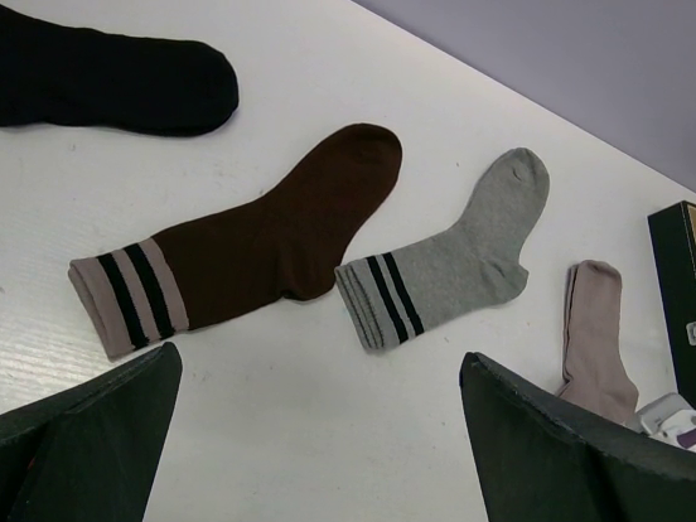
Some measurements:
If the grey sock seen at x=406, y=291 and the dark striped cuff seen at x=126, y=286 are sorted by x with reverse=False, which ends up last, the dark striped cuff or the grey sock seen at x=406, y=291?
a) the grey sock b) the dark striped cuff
a) the grey sock
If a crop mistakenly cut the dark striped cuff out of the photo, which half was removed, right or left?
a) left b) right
a) left
